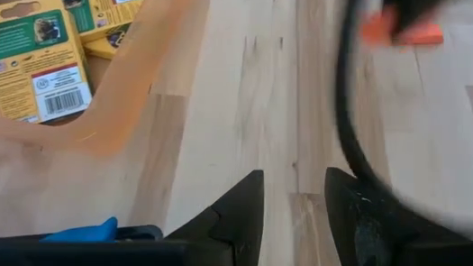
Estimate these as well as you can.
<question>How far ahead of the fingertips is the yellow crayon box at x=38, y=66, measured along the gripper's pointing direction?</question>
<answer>0.155 m</answer>
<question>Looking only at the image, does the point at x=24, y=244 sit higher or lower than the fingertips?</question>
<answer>lower</answer>
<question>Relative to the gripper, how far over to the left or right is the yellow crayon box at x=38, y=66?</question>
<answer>0.211 m to the left</answer>
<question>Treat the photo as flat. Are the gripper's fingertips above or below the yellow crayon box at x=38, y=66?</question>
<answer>below</answer>
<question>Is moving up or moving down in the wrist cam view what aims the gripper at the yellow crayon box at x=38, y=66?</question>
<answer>up</answer>
